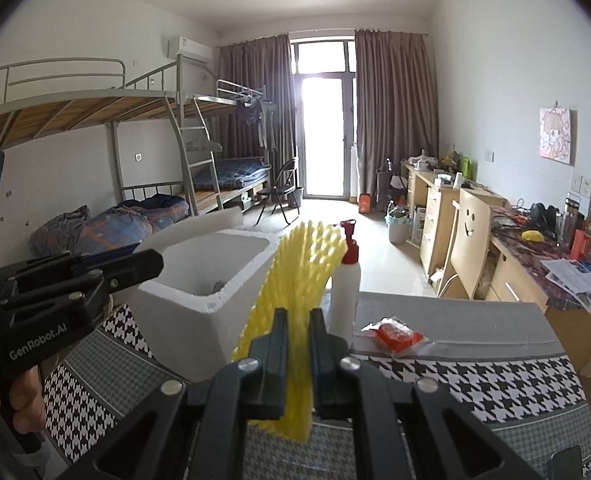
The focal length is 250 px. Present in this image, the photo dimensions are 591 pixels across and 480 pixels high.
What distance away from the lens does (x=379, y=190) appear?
10.219 feet

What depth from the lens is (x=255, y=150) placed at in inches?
147.85

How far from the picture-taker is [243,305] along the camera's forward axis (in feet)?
0.818

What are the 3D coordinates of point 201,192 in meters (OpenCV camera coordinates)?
(-1.074, -0.548, 2.720)

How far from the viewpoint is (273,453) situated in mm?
207

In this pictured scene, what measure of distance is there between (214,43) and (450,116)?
3.705m

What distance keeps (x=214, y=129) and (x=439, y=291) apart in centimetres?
382.0

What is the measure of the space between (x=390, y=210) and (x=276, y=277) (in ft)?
8.988

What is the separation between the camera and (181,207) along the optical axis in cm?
186.6

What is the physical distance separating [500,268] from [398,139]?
3.030 metres

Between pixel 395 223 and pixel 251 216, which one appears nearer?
pixel 395 223

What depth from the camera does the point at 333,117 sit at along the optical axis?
3496mm

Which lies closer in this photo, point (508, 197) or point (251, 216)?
point (508, 197)

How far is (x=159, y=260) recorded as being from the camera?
145 mm

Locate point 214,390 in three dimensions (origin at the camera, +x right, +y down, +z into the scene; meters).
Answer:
(-0.024, 0.044, 0.062)

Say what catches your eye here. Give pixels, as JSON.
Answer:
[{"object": "floppy yellow foam net sleeve", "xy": [301, 275]}]

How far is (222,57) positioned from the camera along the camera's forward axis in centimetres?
327.2

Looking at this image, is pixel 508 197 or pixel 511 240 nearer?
pixel 511 240
